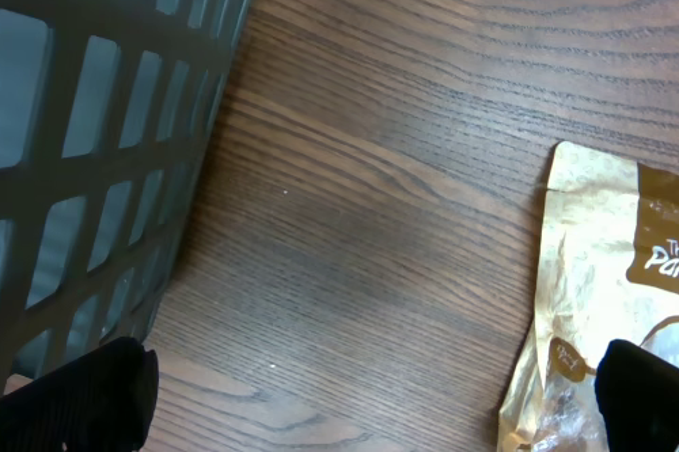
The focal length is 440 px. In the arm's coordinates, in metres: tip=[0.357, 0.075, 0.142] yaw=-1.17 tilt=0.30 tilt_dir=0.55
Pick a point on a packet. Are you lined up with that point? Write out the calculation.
Packet: at (668, 246)
Going straight down, the gripper lands at: (372, 225)
Gap right in the image ≈ 0.154 m
Gap up in the image ≈ -0.004 m
Image right, in the arm's axes = (cos(yaw), sin(yaw)) = (cos(-1.17), sin(-1.17)) = (0.390, -0.921)
Image up, in the arm's axes = (-sin(yaw), cos(yaw)) = (0.921, 0.390)
Move = gap right × image right + gap up × image up = 0.154 × (0.390, -0.921) + (-0.004) × (0.921, 0.390) = (0.056, -0.143) m
Target = tip + move = (0.357, 0.075) + (0.056, -0.143) = (0.413, -0.068) m
Length of the move = √(0.056² + (-0.143)²) = 0.154 m
Lined up (within 0.02 m)? 0.154 ≥ 0.02, so no
